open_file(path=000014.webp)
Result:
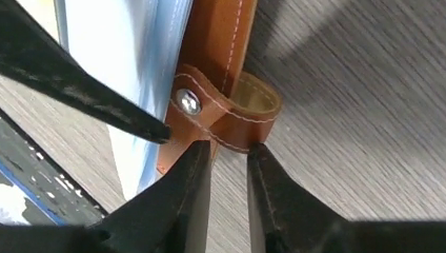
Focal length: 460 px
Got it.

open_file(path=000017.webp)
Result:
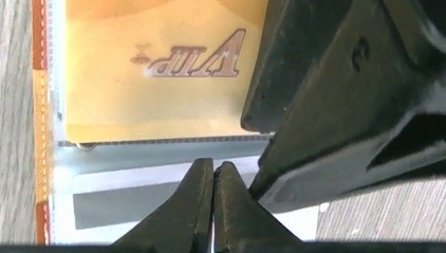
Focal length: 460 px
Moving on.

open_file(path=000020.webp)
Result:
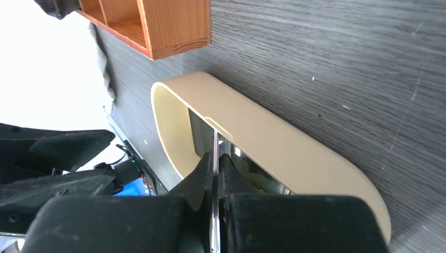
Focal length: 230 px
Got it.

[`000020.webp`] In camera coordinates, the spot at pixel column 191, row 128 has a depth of 23 centimeters.
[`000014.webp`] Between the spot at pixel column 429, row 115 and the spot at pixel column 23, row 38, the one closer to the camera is the spot at pixel column 23, row 38.
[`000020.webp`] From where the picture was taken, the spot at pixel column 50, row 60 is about 65 centimeters away.
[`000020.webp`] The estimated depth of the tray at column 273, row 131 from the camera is 13 centimeters.
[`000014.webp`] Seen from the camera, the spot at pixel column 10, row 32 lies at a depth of 9 centimeters.
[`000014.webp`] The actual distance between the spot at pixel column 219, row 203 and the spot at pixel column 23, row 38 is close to 14 centimeters.
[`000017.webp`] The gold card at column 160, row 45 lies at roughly 13 centimeters from the camera.
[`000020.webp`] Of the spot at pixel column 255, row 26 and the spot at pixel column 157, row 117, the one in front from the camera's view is the spot at pixel column 255, row 26.
